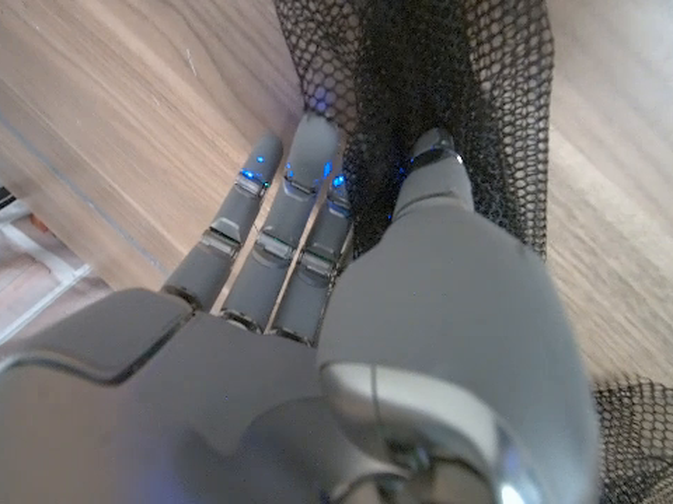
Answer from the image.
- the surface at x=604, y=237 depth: 13.6 cm
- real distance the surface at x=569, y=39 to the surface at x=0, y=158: 71.9 cm
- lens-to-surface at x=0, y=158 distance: 45.7 cm
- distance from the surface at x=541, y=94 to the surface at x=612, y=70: 1.9 cm
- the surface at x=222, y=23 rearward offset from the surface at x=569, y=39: 5.0 cm
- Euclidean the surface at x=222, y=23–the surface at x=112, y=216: 31.2 cm
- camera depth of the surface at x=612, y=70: 10.9 cm
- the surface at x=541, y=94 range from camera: 11.2 cm
